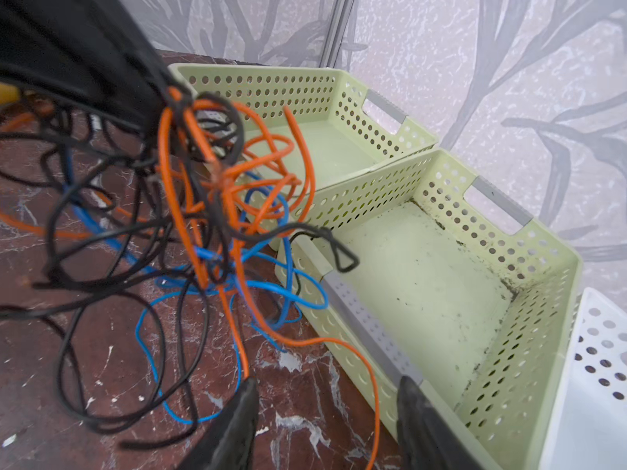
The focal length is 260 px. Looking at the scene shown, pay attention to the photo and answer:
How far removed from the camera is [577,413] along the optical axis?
0.818 feet

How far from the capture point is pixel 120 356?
187 millimetres

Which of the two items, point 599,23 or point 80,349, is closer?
point 80,349

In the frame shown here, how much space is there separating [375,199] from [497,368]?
0.654ft

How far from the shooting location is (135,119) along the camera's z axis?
0.077 m

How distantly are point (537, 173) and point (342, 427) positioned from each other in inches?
16.60

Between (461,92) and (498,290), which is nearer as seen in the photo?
(498,290)

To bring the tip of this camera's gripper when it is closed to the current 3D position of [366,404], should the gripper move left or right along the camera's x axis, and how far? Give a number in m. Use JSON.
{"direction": "right", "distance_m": 0.037}

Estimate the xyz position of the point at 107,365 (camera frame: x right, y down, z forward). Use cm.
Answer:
(-13.6, 8.1, 18.2)

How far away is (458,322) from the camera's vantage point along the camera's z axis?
28.3 centimetres

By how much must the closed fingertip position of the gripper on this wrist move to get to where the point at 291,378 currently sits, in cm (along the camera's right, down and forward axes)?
(-2.2, 5.3, 11.2)

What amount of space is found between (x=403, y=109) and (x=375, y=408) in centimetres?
52.4

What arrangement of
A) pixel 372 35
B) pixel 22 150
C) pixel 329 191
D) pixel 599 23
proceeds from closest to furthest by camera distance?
pixel 329 191, pixel 22 150, pixel 599 23, pixel 372 35

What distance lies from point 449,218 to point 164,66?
0.390 m

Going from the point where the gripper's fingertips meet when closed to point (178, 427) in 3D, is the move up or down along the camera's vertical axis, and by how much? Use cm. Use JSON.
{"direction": "down", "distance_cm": 6.3}

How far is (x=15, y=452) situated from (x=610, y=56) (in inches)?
24.31

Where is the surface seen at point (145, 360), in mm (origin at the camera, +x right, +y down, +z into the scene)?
(-116, 82, 189)

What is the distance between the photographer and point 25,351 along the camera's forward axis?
17.6 cm

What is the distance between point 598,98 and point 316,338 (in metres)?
0.438

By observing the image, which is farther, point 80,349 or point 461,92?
point 461,92

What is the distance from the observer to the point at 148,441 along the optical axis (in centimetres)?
16.4

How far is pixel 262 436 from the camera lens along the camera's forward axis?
17.9 centimetres

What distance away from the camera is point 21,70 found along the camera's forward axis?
7.1 centimetres

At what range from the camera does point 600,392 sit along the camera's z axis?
0.262m

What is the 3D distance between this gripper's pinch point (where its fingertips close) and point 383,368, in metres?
0.073

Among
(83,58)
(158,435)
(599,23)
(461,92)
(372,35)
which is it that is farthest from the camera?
(372,35)

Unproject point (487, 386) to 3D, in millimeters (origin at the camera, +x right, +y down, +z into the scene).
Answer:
(154, 125, 224)
